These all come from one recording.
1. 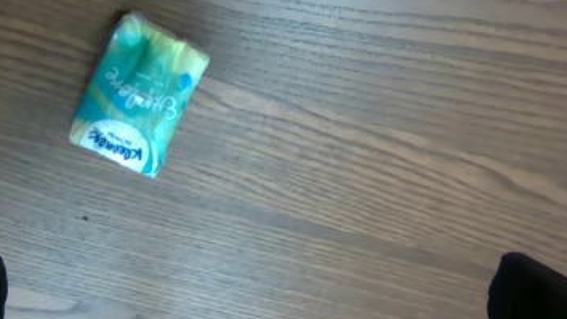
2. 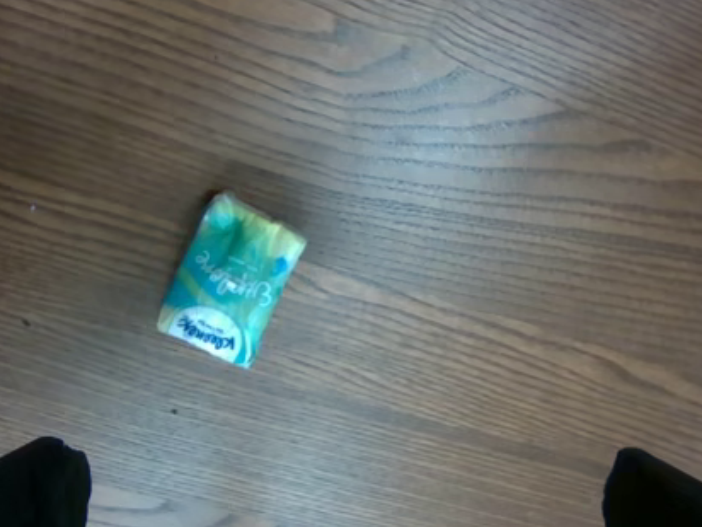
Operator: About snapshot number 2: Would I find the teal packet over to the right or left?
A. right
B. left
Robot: B
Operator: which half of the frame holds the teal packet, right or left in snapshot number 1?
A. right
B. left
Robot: B
